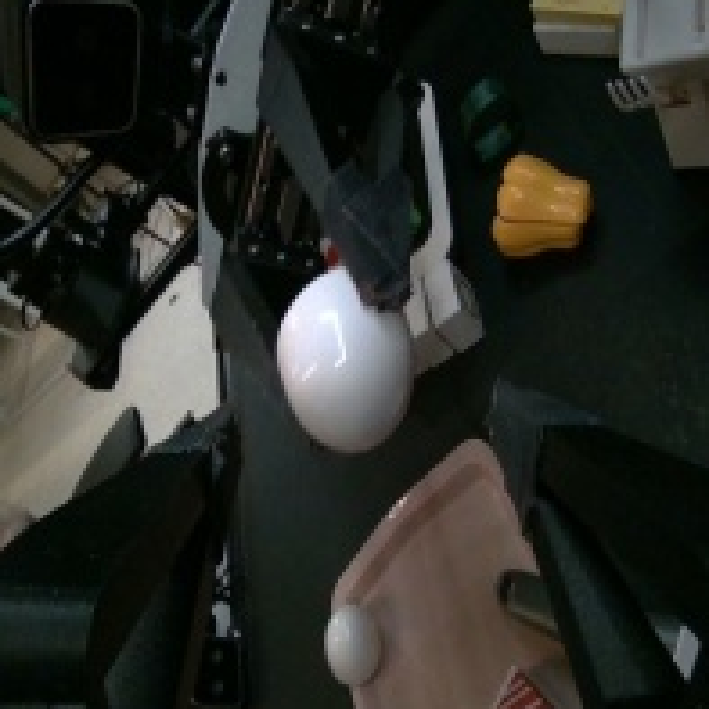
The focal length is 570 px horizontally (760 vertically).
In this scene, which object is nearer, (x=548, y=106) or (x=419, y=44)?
(x=548, y=106)

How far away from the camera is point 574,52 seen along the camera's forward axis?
0.464m

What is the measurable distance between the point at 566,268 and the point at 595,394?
8.0 centimetres

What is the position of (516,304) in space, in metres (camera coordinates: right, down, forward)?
(0.122, -0.029, 0.432)

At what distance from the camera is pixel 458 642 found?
0.378 meters

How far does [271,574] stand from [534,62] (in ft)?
1.366

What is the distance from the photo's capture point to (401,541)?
16.78 inches

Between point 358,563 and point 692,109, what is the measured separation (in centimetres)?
31.5

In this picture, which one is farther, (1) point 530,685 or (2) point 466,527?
(2) point 466,527

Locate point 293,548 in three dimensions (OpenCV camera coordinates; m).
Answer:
(-0.055, 0.131, 0.507)

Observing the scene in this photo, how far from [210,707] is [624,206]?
1.428ft

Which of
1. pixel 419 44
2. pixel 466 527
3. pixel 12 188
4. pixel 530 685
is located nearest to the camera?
pixel 530 685

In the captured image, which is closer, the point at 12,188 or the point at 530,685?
the point at 530,685

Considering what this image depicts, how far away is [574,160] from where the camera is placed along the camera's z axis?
0.438 metres

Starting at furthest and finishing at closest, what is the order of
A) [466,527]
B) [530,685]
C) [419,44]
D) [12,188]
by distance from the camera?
[12,188] → [419,44] → [466,527] → [530,685]

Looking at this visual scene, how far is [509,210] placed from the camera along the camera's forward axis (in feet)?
1.337

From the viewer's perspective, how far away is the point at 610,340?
374mm

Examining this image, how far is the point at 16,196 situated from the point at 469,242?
327.5 centimetres

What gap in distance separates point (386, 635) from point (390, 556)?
4.3 cm

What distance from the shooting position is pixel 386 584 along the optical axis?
0.428 m

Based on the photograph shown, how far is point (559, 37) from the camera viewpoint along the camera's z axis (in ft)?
1.517

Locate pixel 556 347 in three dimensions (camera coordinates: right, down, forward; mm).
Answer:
(141, -4, 398)

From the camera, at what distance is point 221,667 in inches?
19.17
